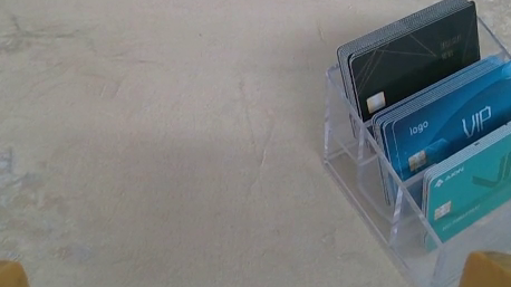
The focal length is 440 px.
- If I push the black VIP credit card at column 415, row 51 from its left side, will it move toward the centre or away from the centre of the photo?
= away from the centre
- Rotate the picture 90 degrees clockwise: which edge, top or bottom, is the holder at column 401, row 236 now closer to?
= bottom
- If the teal-blue card at column 494, row 169 and the black VIP credit card at column 415, row 51 traded places, would the teal-blue card at column 494, row 169 end up to the right or left of the black VIP credit card at column 415, row 51?
= left
- In top-left-origin pixel coordinates, is the y of the teal-blue card at column 494, row 169 minus the y of the black VIP credit card at column 415, row 51 negative or positive?
= positive
- If you swept your eyes up from the bottom edge of the picture, which of the teal-blue card at column 494, row 169 or the black VIP credit card at column 415, row 51 would you come to first?
= the teal-blue card
